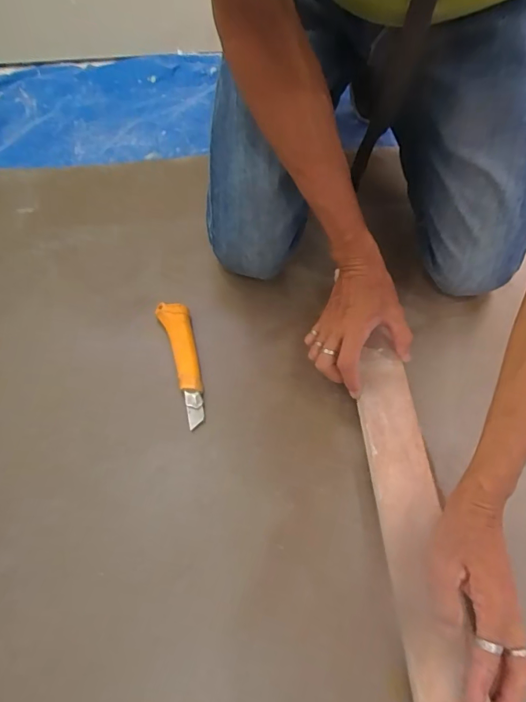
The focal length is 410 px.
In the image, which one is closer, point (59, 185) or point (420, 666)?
point (420, 666)

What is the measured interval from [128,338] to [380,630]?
1.377ft

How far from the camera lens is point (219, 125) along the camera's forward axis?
46.8cm

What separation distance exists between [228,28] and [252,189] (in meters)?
0.153

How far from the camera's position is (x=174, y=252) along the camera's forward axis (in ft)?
2.029

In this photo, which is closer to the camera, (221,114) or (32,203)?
(221,114)

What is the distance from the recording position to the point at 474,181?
449 millimetres

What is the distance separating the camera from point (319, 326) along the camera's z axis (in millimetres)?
479

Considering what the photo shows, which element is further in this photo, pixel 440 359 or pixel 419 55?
pixel 440 359

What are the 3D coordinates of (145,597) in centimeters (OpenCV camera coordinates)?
(-11.1, 23.3, 38.4)

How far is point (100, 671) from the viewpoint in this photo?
13.91 inches

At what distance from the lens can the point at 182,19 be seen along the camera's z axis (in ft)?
3.304

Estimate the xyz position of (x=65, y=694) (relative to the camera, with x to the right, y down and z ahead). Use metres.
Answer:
(-0.168, 0.291, 0.344)

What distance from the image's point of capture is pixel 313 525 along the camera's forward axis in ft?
1.344

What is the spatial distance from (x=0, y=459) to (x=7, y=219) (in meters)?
0.394

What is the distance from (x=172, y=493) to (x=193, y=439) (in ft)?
0.198

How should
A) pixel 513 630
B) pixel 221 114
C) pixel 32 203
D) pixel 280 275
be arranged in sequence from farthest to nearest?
pixel 32 203 → pixel 280 275 → pixel 221 114 → pixel 513 630

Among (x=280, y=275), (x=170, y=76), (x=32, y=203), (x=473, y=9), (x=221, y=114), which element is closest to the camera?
(x=473, y=9)

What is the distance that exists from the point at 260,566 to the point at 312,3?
563mm

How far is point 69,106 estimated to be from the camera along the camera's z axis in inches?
31.89

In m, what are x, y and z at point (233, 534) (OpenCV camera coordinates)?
(-0.030, 0.185, 0.409)

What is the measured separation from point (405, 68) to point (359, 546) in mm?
483

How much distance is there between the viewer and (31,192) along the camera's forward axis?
675mm
